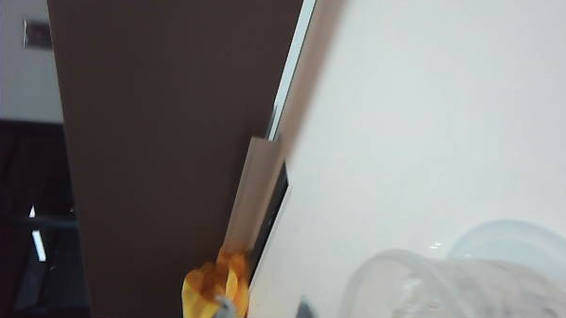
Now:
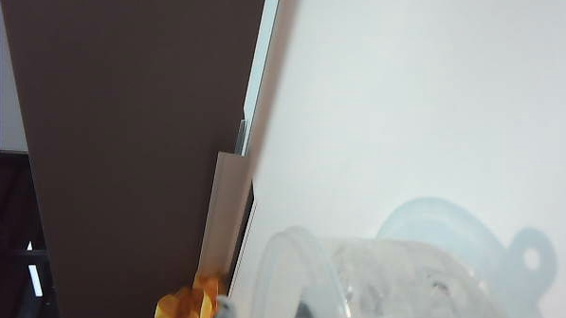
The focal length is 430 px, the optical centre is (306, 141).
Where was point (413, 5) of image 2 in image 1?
[503, 30]
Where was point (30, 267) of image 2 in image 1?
[34, 233]
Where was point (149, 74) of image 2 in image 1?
[187, 62]
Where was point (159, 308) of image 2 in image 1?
[186, 282]
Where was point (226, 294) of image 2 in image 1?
[251, 271]
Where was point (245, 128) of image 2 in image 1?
[275, 113]
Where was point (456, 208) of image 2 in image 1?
[553, 235]
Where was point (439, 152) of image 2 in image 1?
[533, 179]
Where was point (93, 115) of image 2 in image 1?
[131, 100]
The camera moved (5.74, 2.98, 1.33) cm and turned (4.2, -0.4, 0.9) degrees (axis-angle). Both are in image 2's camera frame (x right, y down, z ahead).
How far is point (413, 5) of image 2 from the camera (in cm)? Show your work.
In image 1: (503, 30)
Lens distortion: small
Without the rotation = (503, 30) rotated by (-4.2, 0.4, -0.9) degrees = (502, 60)
Disparity in x = 502 − 413 = 89 px
Pixels from centre = 502 − 306 = 196 px
Depth = (focal length × move right − pixels from centre × move ahead) / disparity = (430 × 5.74 − 196 × 1.33) / 89 = (2468.2 − 260.68) / 89 = 2207.52 / 89 = 24.8 cm
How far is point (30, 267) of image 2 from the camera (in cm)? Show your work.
In image 1: (34, 233)
Lens distortion: small
Without the rotation = (34, 233) rotated by (-4.2, 0.4, -0.9) degrees = (35, 270)
Disparity in x = 35 − 30 = 5 px, too small to triangulate
Depth by eye ≈ 497.2 cm
